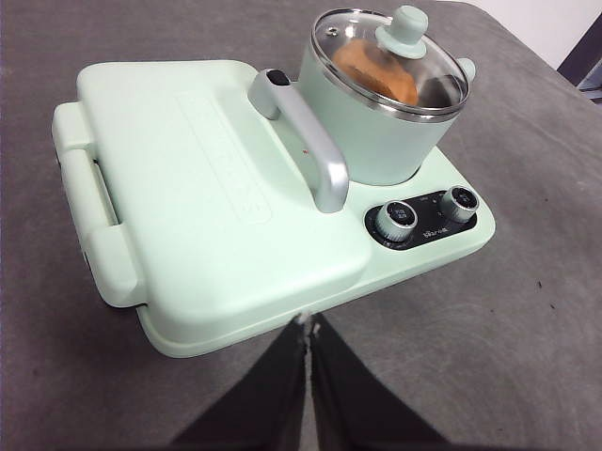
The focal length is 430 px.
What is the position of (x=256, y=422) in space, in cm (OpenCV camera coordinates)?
(-0.9, 3.3, 7.2)

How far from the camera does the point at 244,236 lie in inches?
11.57

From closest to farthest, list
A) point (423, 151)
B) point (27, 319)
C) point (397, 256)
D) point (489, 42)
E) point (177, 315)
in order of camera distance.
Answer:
1. point (177, 315)
2. point (27, 319)
3. point (397, 256)
4. point (423, 151)
5. point (489, 42)

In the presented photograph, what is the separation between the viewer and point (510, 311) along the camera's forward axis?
0.443 meters

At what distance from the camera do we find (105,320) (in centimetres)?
32.0

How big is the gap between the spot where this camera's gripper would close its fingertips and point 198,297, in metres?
0.152

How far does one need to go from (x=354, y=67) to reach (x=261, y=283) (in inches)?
8.96

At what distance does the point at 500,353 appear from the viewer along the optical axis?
1.334 feet

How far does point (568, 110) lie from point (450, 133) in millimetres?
329

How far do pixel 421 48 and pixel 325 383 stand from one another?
1.180 feet

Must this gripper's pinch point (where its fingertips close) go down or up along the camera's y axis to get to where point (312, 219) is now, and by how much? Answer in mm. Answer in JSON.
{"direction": "up", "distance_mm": 35}

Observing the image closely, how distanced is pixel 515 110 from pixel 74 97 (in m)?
0.662

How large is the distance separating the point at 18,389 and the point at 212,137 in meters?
0.220

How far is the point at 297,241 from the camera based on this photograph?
0.303 m

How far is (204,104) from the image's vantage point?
0.368m

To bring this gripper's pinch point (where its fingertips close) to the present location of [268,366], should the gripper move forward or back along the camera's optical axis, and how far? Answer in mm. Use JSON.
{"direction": "back", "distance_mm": 33}

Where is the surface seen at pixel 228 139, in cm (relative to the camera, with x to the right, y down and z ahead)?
(-6.5, -7.1, 35.0)

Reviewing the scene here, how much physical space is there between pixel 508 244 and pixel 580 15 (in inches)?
46.23

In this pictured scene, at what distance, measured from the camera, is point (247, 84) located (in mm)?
407

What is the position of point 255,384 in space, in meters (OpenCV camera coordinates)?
(-0.010, 0.031, 0.084)

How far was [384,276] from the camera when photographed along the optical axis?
0.351 metres

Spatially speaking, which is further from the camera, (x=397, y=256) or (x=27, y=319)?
(x=397, y=256)

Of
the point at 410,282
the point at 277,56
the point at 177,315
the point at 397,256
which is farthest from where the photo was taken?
the point at 277,56

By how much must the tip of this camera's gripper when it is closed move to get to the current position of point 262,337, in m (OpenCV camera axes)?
(-0.038, 0.061, 0.223)

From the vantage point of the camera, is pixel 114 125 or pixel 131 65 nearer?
pixel 114 125

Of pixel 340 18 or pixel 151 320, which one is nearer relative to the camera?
pixel 151 320

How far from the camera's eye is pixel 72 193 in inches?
11.82
